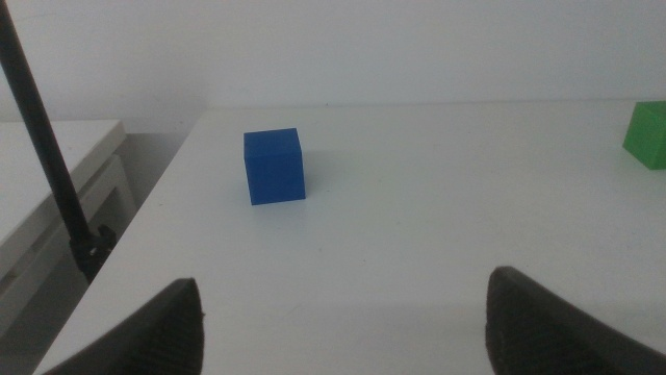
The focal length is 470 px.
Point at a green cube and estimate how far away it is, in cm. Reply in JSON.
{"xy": [648, 132], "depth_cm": 47.2}
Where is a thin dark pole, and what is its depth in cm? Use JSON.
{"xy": [47, 156], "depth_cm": 44.3}
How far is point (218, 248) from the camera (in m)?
0.398
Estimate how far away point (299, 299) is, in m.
0.342
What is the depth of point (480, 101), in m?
0.639
